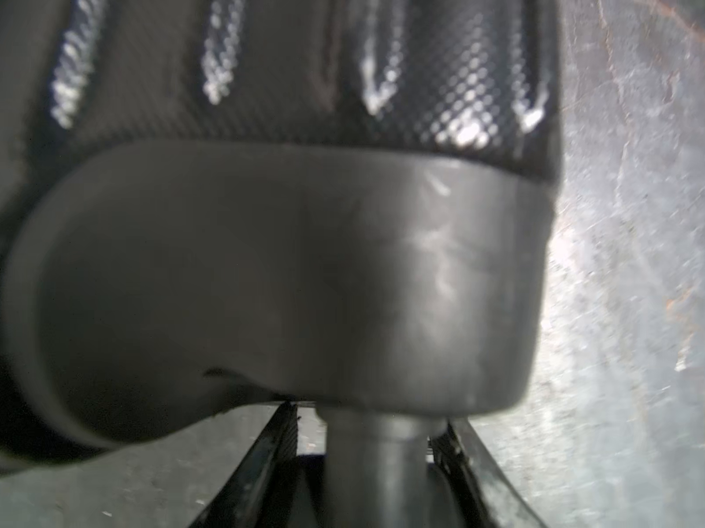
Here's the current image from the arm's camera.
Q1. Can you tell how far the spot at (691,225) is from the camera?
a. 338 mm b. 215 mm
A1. b. 215 mm

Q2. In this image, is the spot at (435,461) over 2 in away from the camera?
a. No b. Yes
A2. b. Yes

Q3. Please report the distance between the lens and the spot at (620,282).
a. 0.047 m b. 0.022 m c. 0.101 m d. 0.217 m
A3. d. 0.217 m

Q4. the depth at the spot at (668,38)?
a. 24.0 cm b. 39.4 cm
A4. a. 24.0 cm

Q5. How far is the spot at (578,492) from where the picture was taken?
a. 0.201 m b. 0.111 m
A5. a. 0.201 m

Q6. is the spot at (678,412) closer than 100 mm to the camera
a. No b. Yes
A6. a. No

